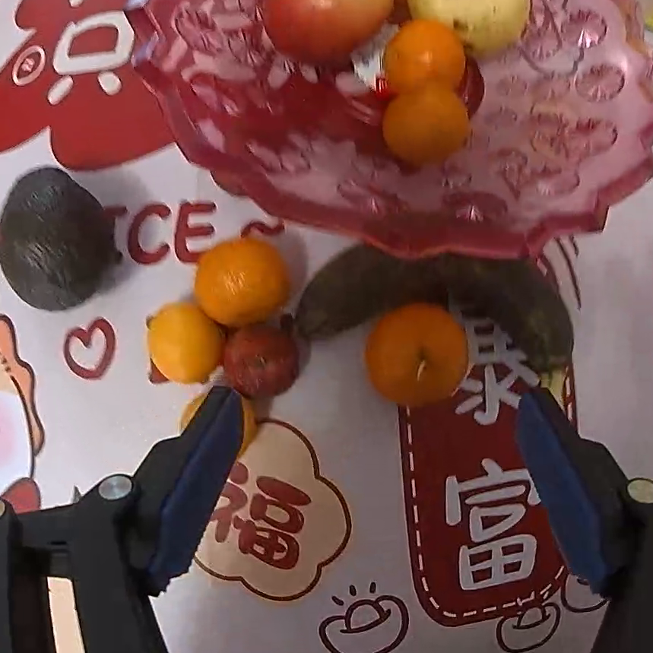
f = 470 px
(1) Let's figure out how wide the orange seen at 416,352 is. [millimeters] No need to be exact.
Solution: 42
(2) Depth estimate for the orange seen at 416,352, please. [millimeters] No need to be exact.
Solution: 183
